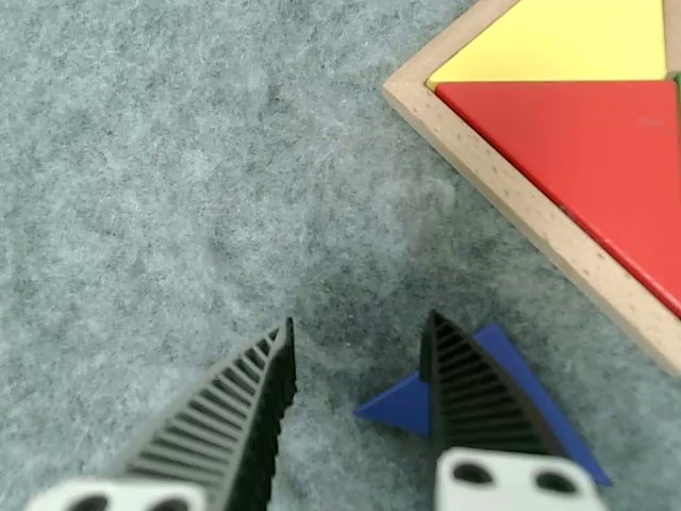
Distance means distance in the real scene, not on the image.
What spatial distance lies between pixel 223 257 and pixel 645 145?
4.94 inches

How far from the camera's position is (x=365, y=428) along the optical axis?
139 millimetres

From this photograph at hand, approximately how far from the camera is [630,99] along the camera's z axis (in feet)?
0.430

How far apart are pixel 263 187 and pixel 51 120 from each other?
9.2cm

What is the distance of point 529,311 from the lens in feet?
0.443

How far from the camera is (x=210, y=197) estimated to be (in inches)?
6.42

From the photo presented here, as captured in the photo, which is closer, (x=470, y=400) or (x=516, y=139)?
(x=470, y=400)

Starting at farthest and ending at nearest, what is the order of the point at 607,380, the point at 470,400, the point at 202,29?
the point at 202,29
the point at 607,380
the point at 470,400

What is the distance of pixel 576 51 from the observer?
0.452 feet

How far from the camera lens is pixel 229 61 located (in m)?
0.172

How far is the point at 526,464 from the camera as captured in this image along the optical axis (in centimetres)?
7.3

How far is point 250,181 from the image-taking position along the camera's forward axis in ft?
0.528

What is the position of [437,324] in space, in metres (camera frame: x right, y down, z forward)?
(0.026, 0.018, 0.117)

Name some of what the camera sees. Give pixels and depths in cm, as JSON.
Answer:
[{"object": "tray", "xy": [512, 191], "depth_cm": 13.4}]

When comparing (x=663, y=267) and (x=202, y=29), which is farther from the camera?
(x=202, y=29)

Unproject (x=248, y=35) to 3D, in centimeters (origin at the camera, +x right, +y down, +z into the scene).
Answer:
(-2.8, -7.4, 16.7)

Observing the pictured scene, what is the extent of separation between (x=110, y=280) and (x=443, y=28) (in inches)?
5.35
